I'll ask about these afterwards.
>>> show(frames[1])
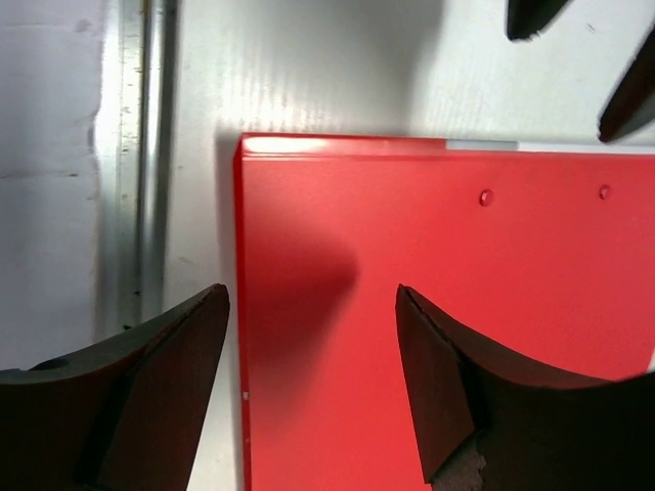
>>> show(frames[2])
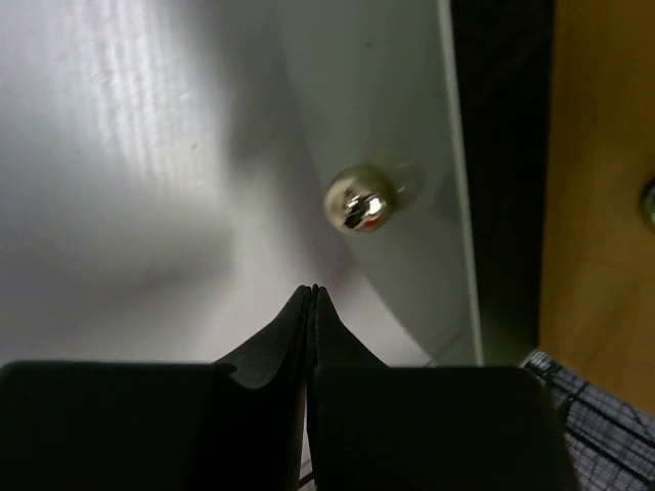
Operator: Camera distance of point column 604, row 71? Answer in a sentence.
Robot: The range from the camera to point column 604, row 71 is 4 in.
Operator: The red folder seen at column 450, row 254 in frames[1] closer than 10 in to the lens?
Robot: Yes.
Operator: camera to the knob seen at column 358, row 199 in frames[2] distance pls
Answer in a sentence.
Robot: Relative to the camera, the knob seen at column 358, row 199 in frames[2] sits at a depth of 5 in.
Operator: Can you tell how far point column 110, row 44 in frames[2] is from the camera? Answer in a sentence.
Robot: Point column 110, row 44 in frames[2] lies at roughly 5 in from the camera.
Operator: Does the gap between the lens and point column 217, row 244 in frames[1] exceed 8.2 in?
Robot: No.
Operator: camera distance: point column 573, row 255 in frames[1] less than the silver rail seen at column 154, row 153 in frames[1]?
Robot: No.
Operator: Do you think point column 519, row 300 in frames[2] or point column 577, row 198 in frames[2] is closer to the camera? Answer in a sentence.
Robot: The nearer to the camera, of point column 519, row 300 in frames[2] and point column 577, row 198 in frames[2], is point column 577, row 198 in frames[2].
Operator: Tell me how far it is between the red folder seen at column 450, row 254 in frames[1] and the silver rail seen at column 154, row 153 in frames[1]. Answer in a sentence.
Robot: Going straight from the red folder seen at column 450, row 254 in frames[1] to the silver rail seen at column 154, row 153 in frames[1] covers 5 in.
